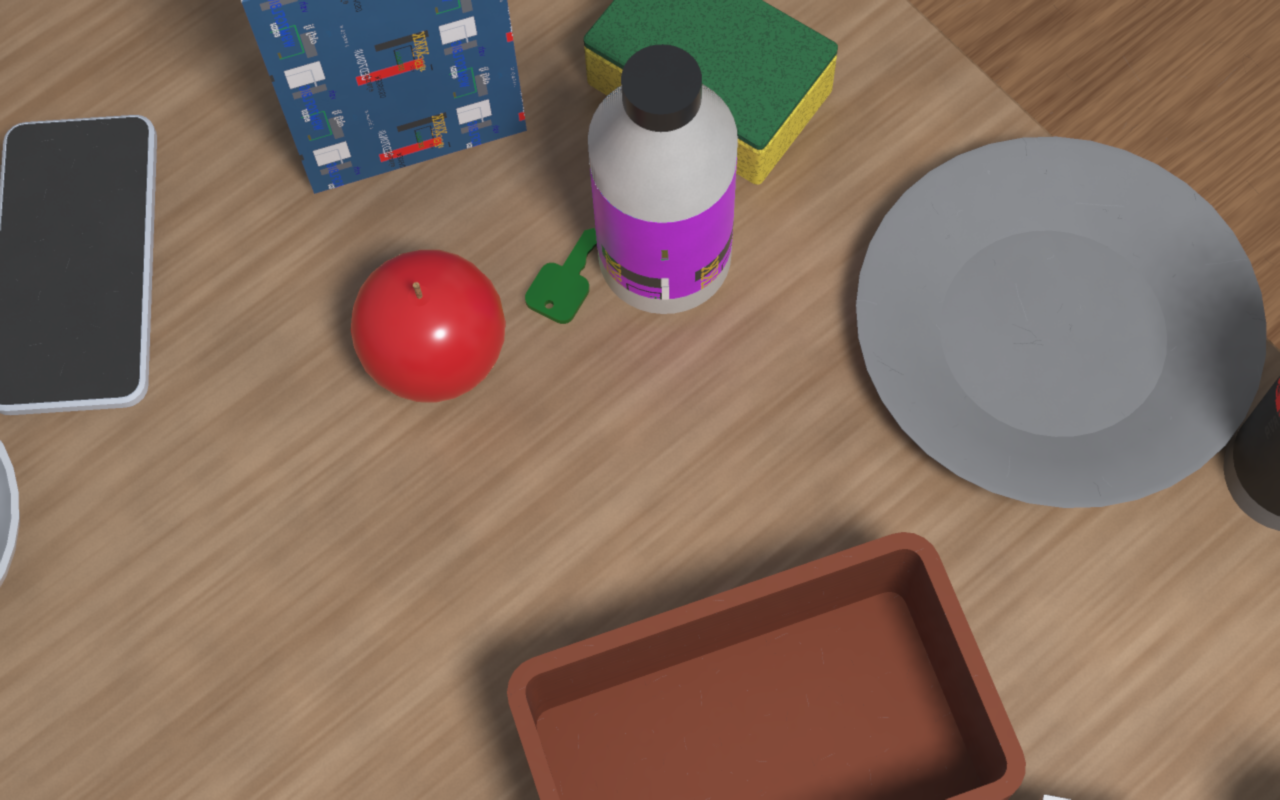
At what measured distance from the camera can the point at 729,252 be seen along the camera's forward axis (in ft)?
2.679

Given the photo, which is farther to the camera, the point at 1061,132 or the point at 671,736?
the point at 1061,132

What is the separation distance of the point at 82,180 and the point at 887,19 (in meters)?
0.372

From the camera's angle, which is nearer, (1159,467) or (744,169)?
(1159,467)

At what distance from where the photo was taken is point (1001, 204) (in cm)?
83.2

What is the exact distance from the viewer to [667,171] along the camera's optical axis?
0.724m

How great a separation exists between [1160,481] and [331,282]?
1.188 ft

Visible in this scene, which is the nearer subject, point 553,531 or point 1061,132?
point 553,531

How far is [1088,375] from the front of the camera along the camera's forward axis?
2.650 ft

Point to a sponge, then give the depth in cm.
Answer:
[733, 60], 83.0 cm

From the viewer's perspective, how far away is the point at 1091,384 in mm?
806

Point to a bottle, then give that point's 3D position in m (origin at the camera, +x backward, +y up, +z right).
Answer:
(663, 183), at (-0.727, 0.083, 0.009)

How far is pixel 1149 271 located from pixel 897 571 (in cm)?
18.7

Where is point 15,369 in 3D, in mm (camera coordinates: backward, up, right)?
(-814, 13, -267)

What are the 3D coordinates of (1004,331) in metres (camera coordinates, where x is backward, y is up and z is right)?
(-0.816, 0.029, 0.156)

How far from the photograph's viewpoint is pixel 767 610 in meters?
0.737

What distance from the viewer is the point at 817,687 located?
761 millimetres

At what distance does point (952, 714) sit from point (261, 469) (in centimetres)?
30.3

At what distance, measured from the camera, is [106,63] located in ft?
2.888
